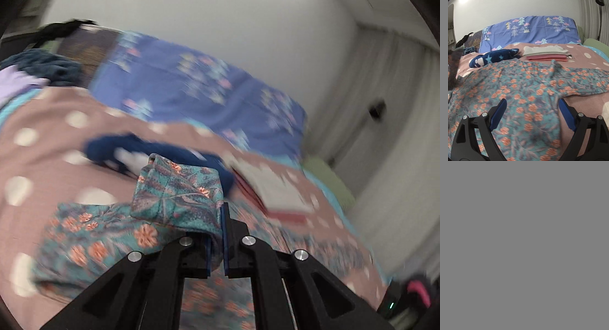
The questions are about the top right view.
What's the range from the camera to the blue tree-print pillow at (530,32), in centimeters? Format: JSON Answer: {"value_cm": 87.1}
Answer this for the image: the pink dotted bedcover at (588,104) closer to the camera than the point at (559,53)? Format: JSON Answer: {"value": true}
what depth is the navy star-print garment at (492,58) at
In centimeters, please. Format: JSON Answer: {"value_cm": 40.5}
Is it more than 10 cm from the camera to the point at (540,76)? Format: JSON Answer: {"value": true}
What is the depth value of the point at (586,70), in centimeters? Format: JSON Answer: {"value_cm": 23.1}
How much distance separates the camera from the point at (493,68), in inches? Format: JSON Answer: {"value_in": 13.1}
